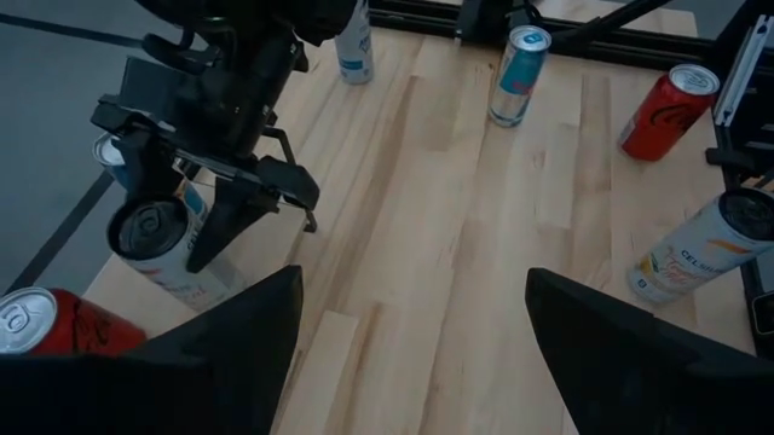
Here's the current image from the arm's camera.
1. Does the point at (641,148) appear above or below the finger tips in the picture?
In the picture, the point at (641,148) is above the finger tips.
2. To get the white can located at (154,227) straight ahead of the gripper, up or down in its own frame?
Move the gripper down.
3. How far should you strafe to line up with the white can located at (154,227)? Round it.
18 cm left.
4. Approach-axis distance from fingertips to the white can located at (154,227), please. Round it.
It's 17 cm.
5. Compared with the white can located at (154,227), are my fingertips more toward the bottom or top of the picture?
The fingertips are nearer the bottom of the picture than the white can located at (154,227).
